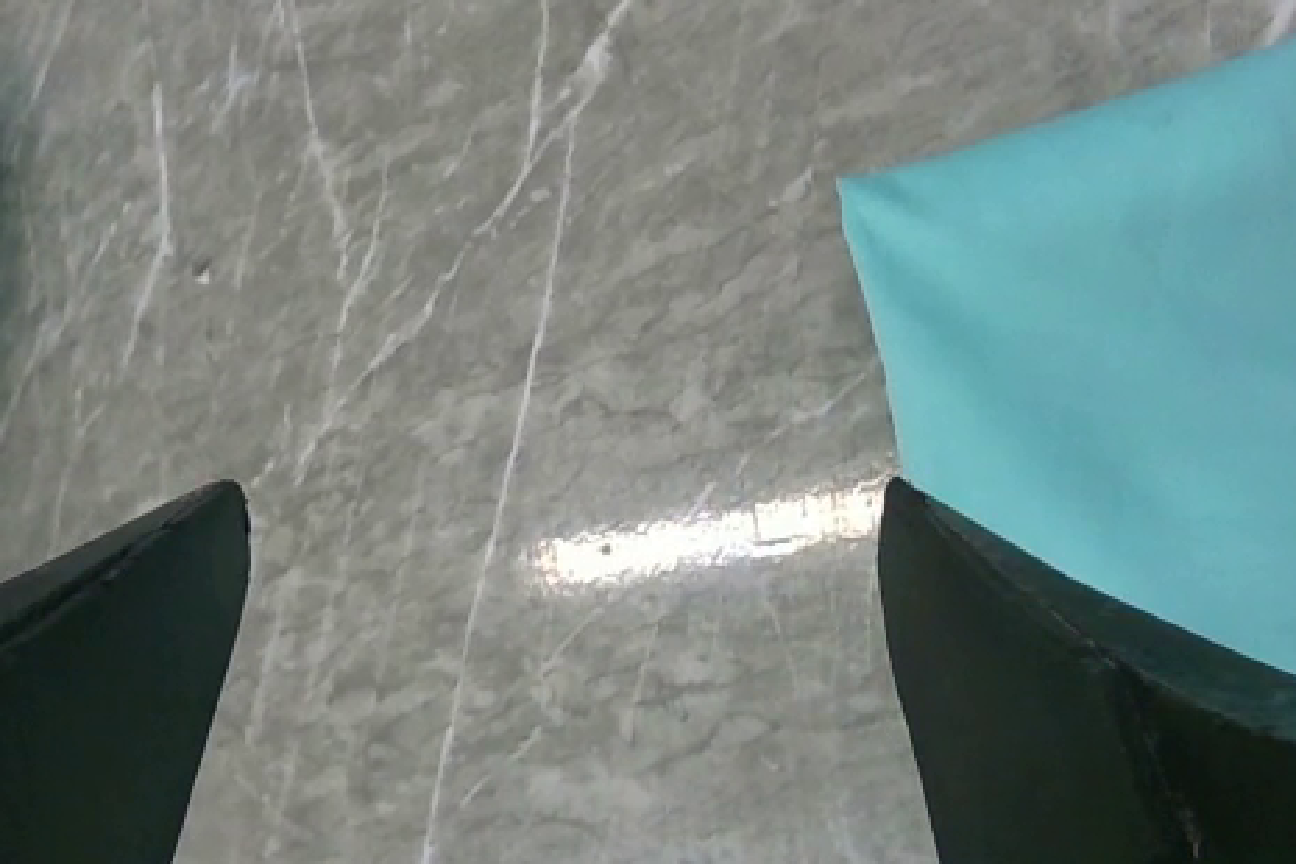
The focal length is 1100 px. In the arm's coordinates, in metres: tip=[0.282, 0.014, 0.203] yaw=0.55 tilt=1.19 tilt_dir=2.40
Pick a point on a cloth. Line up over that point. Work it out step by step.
Cloth: at (1171, 307)
Going straight down, the gripper lands at: (985, 566)
Gap right in the image ~ 0.057 m
Gap up in the image ~ 0.057 m
Image right, in the arm's axes = (cos(yaw), sin(yaw)) = (cos(0.55), sin(0.55)) = (0.853, 0.523)
Image up, in the arm's axes = (-sin(yaw), cos(yaw)) = (-0.523, 0.853)
Move = gap right * image right + gap up * image up = 0.057 * (0.853, 0.523) + 0.057 * (-0.523, 0.853) = (0.019, 0.078) m
New position = tip + move = (0.282, 0.014) + (0.019, 0.078) = (0.301, 0.092) m
Length of the move = sqrt(0.019**2 + 0.078**2) = 0.080 m
Lined up before moving (within 0.02 m)? 0.080 >= 0.02, so no
